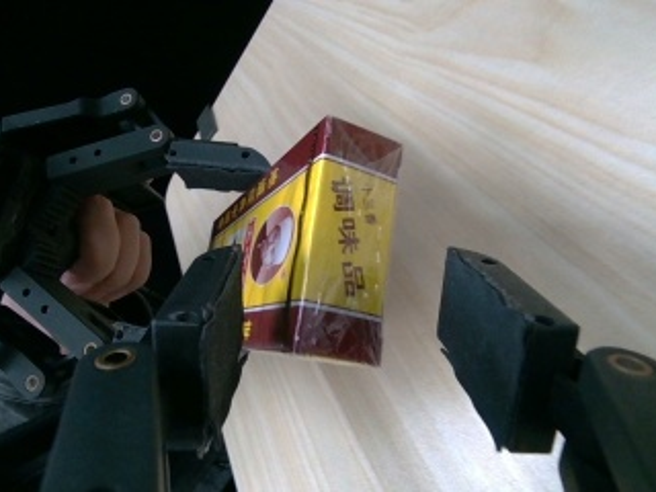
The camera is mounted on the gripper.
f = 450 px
What's the distance to pixel (540, 85) from the camera position?

16.8 cm.

Would you say pixel (353, 44) is behind pixel (56, 169), depth-wise, from the camera's view? Reply YES or NO.

YES.

Can you tell how far pixel (589, 121) is from the camera?

15.2 cm.

How far from the camera would you say pixel (224, 165) is?

16.2 cm.

